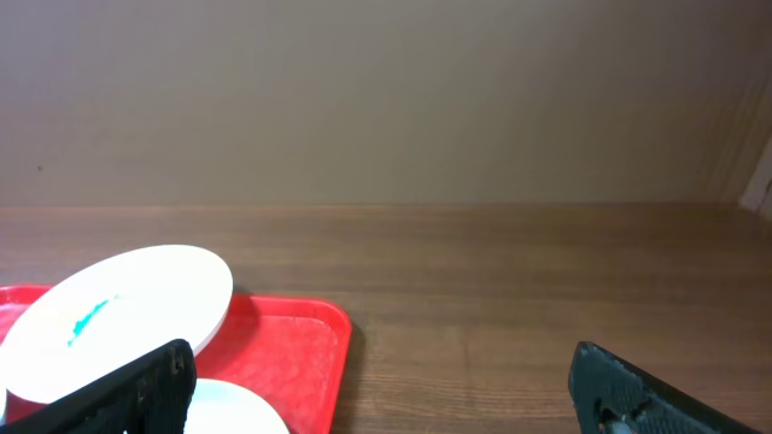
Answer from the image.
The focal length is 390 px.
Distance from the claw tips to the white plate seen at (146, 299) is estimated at 38.8 cm.
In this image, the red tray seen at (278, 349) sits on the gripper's left.
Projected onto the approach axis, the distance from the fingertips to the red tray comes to 19.2 cm.
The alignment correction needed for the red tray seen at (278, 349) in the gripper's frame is 9.4 cm to the left and 17.9 cm down.
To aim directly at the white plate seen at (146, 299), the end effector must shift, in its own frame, down.
